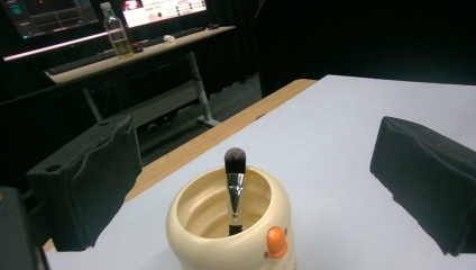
> What is the maximum extent of the orange knob located at (275, 242)?
approximately 2.1 centimeters
> Give me the depth of the orange knob located at (275, 242).
approximately 16.4 centimeters
> Judging from the image, how far is the orange knob located at (275, 242) from the bottle located at (118, 35)?
approximately 129.7 centimeters
